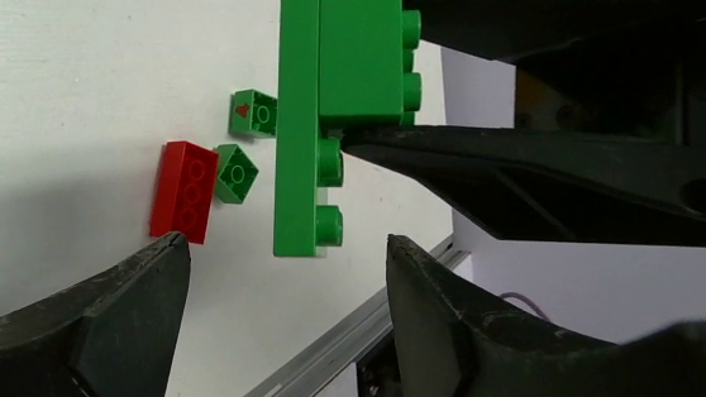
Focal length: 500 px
> Looking at this photo, which direction (right or left) should the gripper shift to line up with the green lego at <235, 168>?
left
> Should the gripper move right or left so that it ends up farther from the green two-by-two brick at <348, 39>?
left
> Can you tell me whether moving the gripper 0.03 meters forward would bring its fingertips beyond the green two-by-two brick at <348, 39>?
Yep.
